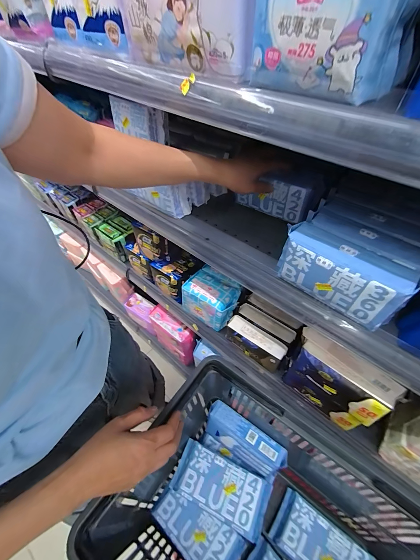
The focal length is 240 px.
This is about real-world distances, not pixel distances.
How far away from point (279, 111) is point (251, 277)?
0.803 ft

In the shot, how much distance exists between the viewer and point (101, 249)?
944 mm

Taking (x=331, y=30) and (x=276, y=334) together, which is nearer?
(x=331, y=30)

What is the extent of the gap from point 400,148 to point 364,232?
0.155m

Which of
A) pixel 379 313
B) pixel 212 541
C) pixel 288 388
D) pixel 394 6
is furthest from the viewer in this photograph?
pixel 288 388

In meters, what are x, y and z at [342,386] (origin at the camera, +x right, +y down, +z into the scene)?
(0.239, 0.192, 0.441)

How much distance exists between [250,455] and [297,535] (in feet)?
0.500

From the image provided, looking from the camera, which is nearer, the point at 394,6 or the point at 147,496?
the point at 394,6

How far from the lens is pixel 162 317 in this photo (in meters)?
0.905

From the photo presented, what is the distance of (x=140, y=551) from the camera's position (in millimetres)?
379

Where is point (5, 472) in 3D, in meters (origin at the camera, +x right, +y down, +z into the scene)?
(-0.204, 0.192, 0.244)

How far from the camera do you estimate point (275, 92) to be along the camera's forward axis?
0.245m

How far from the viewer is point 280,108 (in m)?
0.247

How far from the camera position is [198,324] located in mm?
727

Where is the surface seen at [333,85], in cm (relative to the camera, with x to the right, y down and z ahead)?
(10.7, -16.8, 21.1)

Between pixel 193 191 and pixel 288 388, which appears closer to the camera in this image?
pixel 193 191

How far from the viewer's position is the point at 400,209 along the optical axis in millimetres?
372

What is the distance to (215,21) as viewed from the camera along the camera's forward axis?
0.239 m

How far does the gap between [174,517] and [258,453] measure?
0.200m

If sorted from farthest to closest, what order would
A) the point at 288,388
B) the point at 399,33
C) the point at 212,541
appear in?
the point at 288,388, the point at 212,541, the point at 399,33

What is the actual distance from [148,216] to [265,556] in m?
0.677

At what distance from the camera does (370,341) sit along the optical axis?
338 mm

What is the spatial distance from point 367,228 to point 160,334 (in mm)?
793
